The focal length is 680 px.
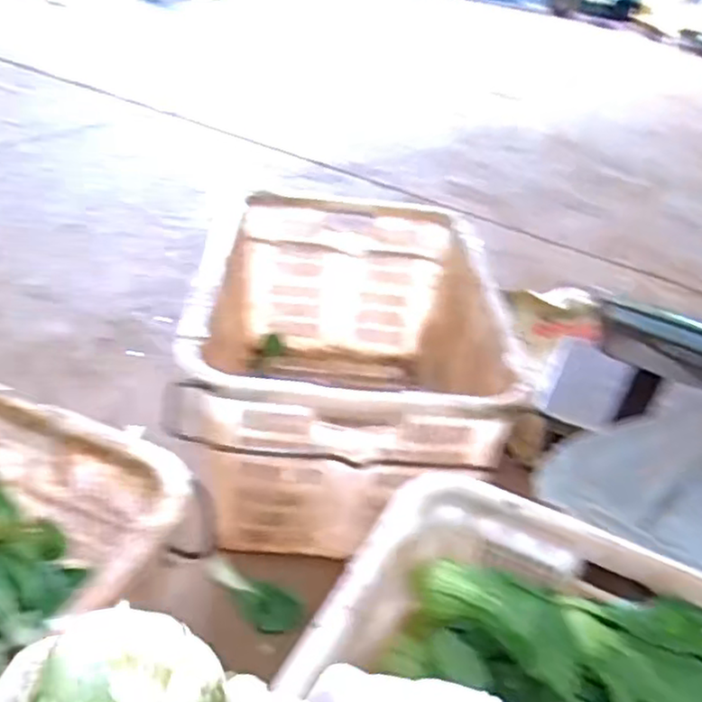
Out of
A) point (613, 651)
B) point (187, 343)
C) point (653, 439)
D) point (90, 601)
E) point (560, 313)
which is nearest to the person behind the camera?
point (90, 601)

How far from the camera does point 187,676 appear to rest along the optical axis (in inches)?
9.42

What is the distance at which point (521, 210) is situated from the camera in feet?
8.165

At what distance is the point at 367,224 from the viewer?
1394 millimetres

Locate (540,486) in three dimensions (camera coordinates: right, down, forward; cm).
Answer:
(29.8, 21.3, 106.7)

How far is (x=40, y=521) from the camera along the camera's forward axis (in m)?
0.788

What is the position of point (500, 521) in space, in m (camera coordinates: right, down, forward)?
(0.157, 0.179, 0.717)

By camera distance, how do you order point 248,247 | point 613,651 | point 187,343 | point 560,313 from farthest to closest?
point 560,313 > point 248,247 > point 187,343 > point 613,651

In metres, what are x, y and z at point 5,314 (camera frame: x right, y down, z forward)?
(-0.744, -0.079, 1.488)

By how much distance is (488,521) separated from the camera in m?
0.731

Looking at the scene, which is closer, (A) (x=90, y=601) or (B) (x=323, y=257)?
(A) (x=90, y=601)

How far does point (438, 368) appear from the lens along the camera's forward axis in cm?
132.1

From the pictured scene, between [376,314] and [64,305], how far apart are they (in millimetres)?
719

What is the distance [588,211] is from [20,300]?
5.920ft

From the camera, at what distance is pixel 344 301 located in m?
1.507

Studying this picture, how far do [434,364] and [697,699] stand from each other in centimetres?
80.2

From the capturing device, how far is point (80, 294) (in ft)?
5.343

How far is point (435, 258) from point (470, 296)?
0.257 metres

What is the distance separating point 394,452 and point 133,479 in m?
0.341

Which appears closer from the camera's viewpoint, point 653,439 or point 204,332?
point 204,332

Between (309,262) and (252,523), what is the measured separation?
0.609 metres

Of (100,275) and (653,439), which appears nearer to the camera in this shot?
(653,439)

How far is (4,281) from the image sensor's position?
64.60 inches
